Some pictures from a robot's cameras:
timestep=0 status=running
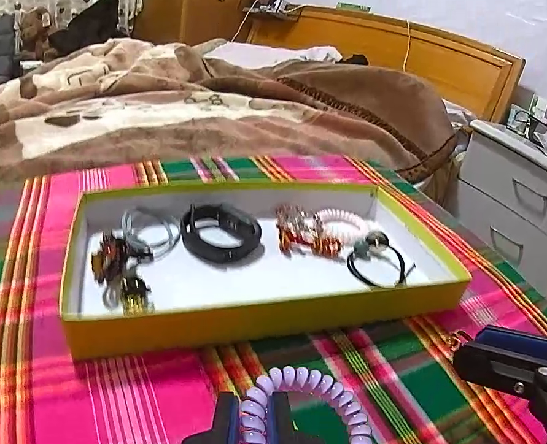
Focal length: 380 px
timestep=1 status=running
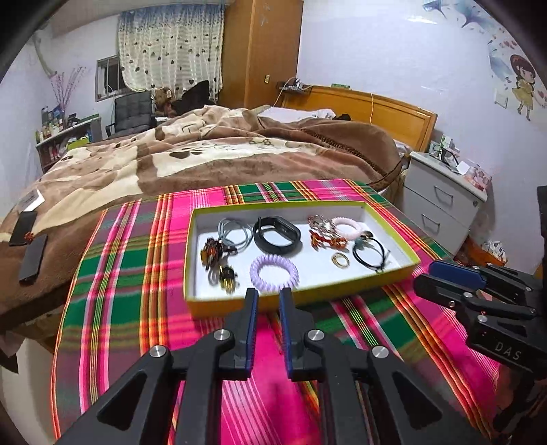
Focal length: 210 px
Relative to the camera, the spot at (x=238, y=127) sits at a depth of 1.094 m.
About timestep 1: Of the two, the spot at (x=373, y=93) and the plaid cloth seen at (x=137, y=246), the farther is the spot at (x=373, y=93).
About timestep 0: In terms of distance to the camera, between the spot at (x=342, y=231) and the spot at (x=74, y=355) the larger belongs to the spot at (x=342, y=231).
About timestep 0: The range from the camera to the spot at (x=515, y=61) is 1.029 m.
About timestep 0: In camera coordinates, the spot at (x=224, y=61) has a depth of 1.449 m.
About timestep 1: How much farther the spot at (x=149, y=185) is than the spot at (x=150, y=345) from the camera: 0.359 m.
